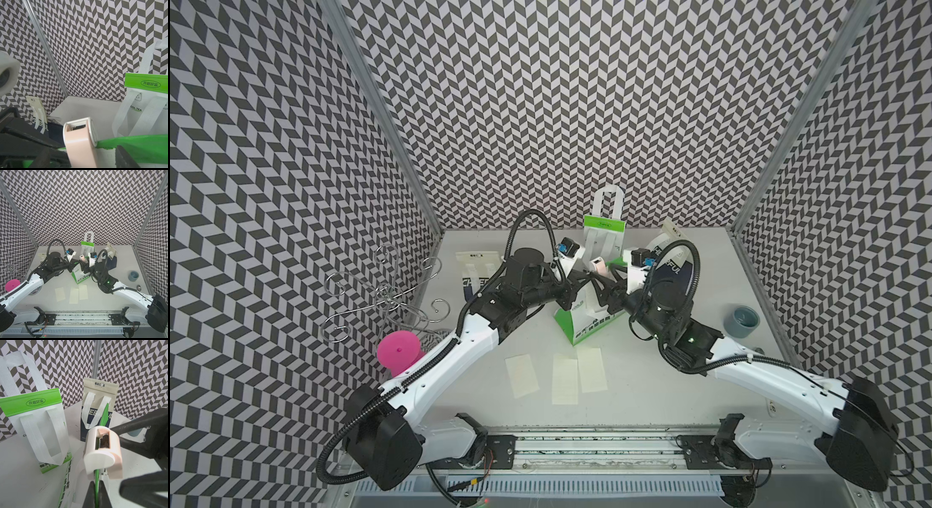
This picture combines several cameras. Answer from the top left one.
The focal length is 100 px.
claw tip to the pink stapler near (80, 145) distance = 1.0 cm.
